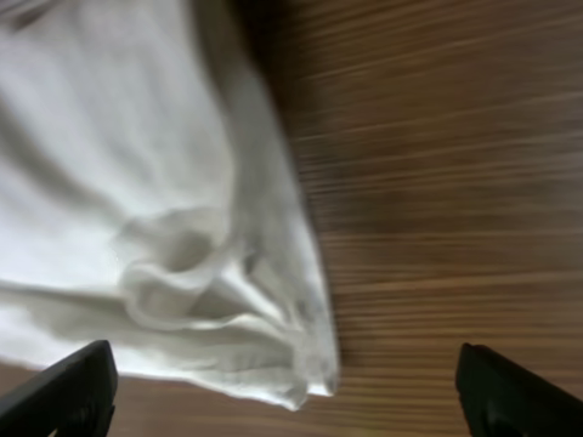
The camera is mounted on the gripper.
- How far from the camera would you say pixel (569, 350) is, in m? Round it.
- The camera is 0.14m from pixel (569, 350).
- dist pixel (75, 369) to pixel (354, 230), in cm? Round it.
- My estimate is 8cm.
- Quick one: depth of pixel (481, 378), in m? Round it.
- Approximately 0.08m.
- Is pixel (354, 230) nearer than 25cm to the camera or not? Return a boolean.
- true
